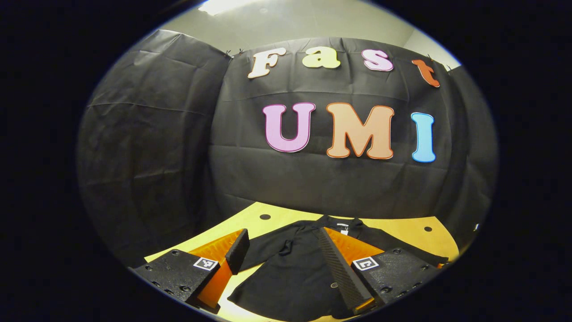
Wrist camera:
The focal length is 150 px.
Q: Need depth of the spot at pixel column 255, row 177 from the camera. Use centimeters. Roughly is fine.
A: It's roughly 82 cm from the lens.
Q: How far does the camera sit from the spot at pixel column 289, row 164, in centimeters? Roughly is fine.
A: It's 75 cm away.
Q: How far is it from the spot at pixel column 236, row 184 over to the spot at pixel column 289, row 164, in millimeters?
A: Estimated: 391 mm.
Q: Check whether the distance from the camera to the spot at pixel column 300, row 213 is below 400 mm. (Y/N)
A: N.
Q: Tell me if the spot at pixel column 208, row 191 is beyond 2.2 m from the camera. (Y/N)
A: N.
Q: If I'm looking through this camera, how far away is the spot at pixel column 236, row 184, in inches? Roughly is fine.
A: It's about 34 in away.
